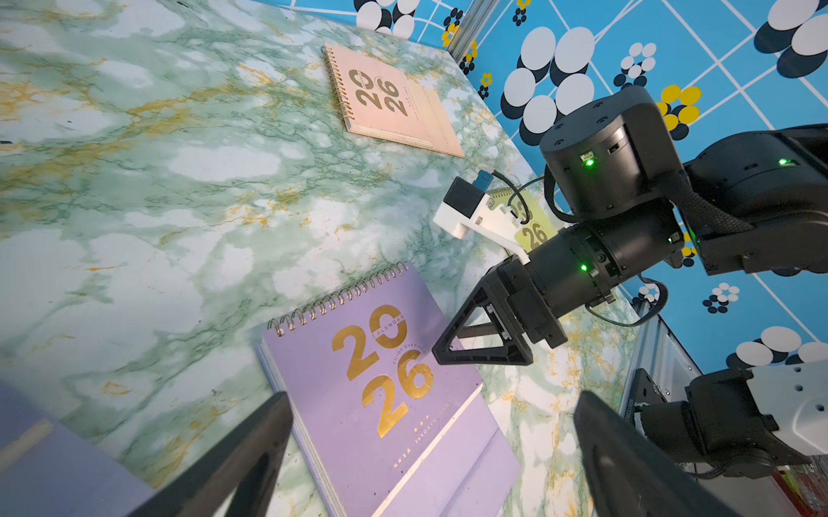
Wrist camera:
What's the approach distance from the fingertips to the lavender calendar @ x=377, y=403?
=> Roughly 0.085 m ahead of the tips.
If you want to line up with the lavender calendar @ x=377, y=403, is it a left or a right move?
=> Pretty sure it's left.
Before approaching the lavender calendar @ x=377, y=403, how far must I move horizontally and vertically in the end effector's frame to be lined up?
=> It's 0.039 m left and 0.117 m down.
